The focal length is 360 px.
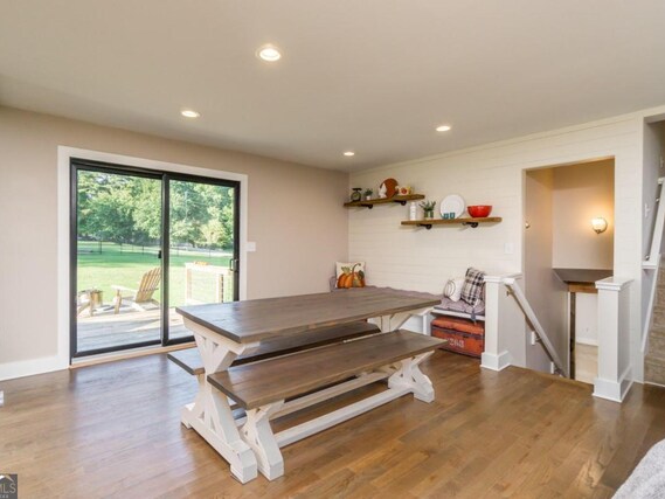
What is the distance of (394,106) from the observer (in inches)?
120

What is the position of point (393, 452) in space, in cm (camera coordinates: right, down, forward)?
(35, 119, 212)

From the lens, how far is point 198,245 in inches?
165

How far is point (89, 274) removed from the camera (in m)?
3.50

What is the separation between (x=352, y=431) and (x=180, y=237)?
2.85 metres

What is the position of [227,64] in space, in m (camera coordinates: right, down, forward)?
(-0.69, -1.21, 2.32)

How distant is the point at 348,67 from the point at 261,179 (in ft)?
8.53

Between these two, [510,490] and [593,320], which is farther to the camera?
[593,320]

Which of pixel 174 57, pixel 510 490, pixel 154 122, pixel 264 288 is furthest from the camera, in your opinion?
pixel 264 288

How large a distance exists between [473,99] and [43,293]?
4.08m

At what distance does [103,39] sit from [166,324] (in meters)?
2.87

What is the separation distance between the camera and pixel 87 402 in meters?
2.61

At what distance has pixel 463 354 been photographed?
3.98m

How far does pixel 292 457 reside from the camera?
205cm

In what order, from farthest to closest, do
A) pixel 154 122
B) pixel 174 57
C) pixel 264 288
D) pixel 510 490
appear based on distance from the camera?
pixel 264 288
pixel 154 122
pixel 174 57
pixel 510 490

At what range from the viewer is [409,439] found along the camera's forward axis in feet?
7.42

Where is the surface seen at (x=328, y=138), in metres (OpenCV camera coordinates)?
(-0.05, -1.22, 3.94)

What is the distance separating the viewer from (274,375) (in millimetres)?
2005

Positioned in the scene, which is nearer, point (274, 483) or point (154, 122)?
point (274, 483)

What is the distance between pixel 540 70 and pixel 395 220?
9.60 feet

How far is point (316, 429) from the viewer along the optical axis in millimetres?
2275

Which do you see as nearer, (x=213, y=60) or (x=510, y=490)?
(x=510, y=490)

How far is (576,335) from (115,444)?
5.63 metres
